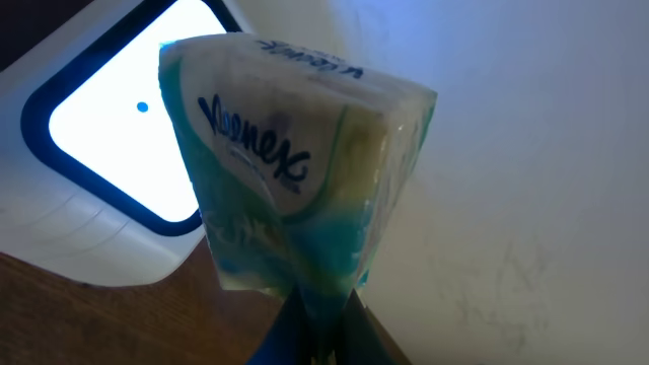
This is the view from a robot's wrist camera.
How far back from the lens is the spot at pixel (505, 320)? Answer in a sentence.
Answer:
The spot at pixel (505, 320) sits about 38.5cm away.
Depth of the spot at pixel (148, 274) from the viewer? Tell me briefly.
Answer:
Around 14.2cm.
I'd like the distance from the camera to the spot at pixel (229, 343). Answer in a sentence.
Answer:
The spot at pixel (229, 343) sits about 25.0cm away.
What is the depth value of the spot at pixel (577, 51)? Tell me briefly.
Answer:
Roughly 15.4cm.
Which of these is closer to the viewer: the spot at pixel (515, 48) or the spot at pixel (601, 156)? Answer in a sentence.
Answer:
The nearer one is the spot at pixel (515, 48).
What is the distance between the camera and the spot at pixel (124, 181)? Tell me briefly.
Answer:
Approximately 12.2cm.
